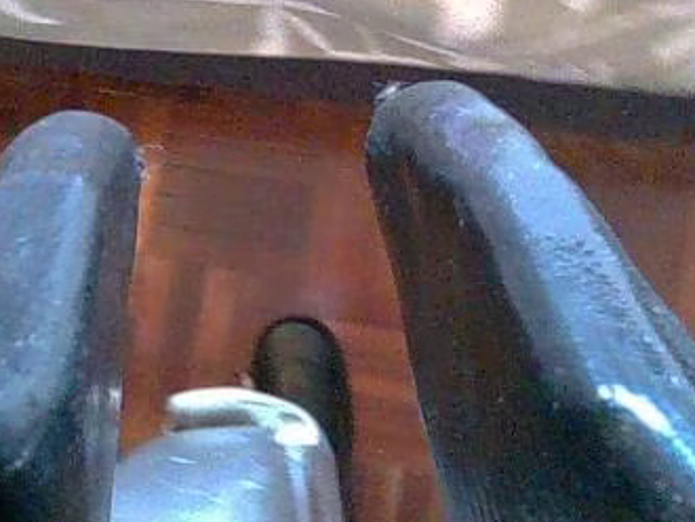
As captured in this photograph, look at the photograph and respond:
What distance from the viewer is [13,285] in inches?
2.37

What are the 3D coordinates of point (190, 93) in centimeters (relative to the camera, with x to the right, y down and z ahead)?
(-12.8, -13.7, 67.3)

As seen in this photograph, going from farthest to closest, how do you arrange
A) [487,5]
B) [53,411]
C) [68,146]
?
[487,5] → [68,146] → [53,411]

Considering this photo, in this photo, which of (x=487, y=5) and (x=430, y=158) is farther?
(x=487, y=5)

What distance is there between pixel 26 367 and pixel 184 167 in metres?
0.641

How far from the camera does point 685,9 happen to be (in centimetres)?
34.8

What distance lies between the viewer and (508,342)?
0.065 metres

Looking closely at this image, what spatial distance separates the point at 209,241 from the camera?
0.689 m

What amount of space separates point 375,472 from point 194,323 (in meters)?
0.190

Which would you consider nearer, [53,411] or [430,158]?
[53,411]

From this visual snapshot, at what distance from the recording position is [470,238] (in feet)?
0.234

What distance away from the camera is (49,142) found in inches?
3.04

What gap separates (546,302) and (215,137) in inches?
24.87

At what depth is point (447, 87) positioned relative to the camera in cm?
8.9

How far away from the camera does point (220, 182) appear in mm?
680

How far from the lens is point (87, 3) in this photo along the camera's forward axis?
0.393 metres

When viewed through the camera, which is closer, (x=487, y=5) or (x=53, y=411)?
(x=53, y=411)

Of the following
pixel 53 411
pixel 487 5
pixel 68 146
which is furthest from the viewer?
pixel 487 5

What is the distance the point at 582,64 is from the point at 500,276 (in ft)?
1.137

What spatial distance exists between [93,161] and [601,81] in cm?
35.9

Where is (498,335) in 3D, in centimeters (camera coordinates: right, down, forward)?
(1.1, 0.6, 6.7)

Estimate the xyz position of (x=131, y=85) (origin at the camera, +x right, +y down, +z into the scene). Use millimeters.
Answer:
(-178, -145, 674)

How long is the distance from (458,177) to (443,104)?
0.013 meters
